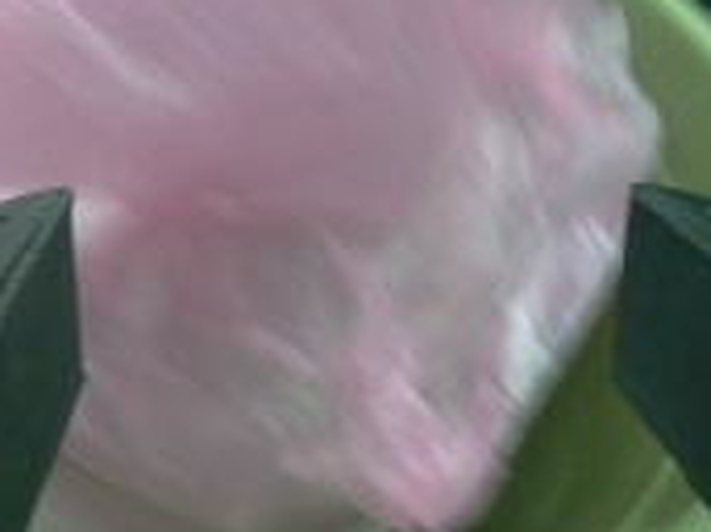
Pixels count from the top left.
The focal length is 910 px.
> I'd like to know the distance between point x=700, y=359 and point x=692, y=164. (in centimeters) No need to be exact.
13 centimeters
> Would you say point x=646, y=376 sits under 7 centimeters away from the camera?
No
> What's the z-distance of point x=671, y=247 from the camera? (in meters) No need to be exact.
0.10 meters
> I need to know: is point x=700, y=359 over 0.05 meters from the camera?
Yes
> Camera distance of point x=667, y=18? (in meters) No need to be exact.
0.22 meters
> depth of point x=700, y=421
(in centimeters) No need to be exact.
9 centimeters
